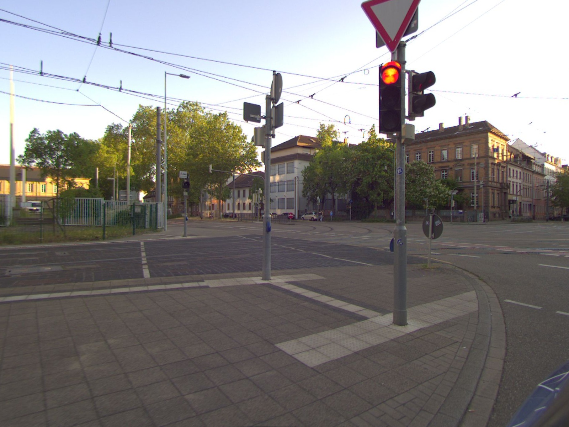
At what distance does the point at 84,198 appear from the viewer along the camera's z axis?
23892 millimetres

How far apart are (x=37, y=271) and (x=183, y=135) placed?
57.5 meters

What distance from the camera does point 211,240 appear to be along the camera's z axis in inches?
640

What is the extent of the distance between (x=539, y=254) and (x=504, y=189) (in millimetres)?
65068

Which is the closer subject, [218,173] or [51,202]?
[51,202]

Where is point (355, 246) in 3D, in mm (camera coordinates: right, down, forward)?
(2620, 1187, 13279)

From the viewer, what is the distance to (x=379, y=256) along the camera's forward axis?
10513 millimetres

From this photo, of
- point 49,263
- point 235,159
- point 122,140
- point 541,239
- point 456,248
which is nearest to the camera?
point 49,263

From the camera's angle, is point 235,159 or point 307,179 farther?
point 307,179

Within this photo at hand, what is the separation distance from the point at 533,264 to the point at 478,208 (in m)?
54.0

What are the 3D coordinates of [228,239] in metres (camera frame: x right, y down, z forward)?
(-2.62, 1.18, 16.33)

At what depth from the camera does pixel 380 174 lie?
53049mm

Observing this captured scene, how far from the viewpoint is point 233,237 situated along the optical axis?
57.3 feet

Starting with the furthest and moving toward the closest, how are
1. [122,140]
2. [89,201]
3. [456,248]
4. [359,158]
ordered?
[122,140] > [359,158] > [89,201] > [456,248]

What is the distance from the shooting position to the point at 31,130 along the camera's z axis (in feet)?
50.6

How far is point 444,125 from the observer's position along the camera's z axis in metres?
75.9

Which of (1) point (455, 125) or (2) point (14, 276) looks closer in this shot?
(2) point (14, 276)

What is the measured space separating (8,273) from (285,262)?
20.6 ft

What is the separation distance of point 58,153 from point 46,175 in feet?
3.83

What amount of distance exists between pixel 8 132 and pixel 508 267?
113 feet

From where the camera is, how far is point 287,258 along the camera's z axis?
9.92 meters

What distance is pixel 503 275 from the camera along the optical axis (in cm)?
755

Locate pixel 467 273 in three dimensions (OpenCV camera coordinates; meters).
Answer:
(3.91, 1.24, 7.78)
